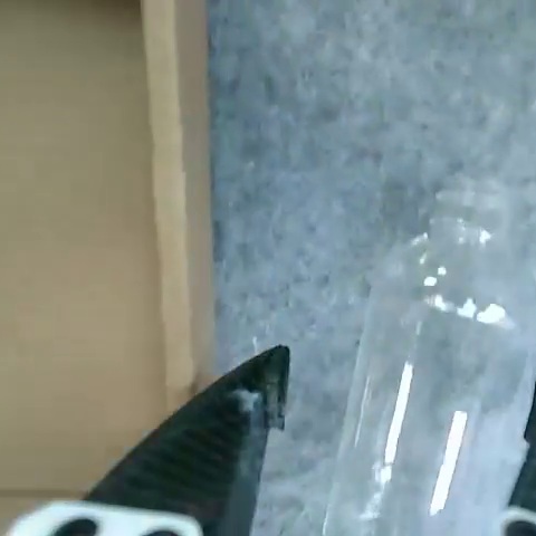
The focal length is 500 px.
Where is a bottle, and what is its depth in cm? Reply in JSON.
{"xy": [440, 367], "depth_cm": 15.1}
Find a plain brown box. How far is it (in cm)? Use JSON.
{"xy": [88, 293], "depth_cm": 14.4}
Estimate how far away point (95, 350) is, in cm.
14.7
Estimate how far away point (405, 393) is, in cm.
15.5
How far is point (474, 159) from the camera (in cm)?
14.0
